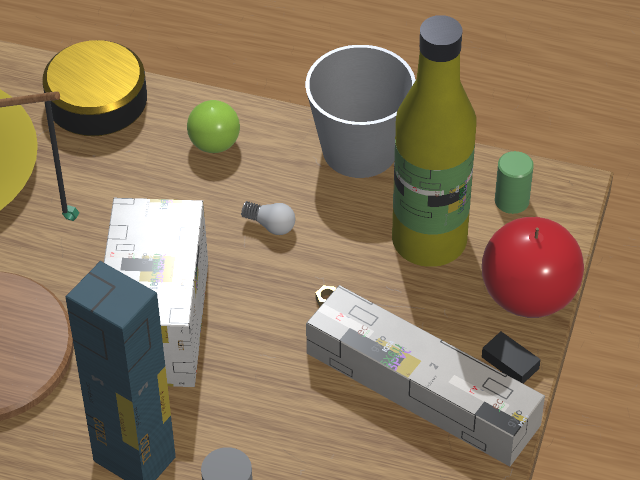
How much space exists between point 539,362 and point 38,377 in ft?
1.23

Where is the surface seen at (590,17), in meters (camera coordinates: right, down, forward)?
(0.380, -0.313, 2.831)

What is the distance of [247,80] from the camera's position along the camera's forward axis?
108.61 inches

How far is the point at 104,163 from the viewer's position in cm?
165.4

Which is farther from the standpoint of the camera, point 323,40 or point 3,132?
point 323,40

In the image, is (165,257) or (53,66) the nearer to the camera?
(165,257)

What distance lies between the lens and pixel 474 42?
9.192 feet

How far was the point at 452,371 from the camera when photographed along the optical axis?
1470mm

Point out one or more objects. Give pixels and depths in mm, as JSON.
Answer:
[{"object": "box", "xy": [425, 375], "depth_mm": 1468}]

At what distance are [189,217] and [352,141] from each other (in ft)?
0.52

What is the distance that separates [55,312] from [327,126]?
25.9cm

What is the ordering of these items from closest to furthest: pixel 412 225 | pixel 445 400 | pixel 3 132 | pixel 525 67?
pixel 445 400
pixel 412 225
pixel 3 132
pixel 525 67

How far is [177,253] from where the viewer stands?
1494 mm

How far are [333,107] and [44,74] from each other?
0.795ft

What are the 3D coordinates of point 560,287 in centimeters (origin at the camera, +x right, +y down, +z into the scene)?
(18.0, 3.6, 150.5)

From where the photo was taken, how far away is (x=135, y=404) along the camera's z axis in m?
1.37

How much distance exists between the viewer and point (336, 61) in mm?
1630

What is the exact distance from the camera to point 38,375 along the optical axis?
4.928 ft
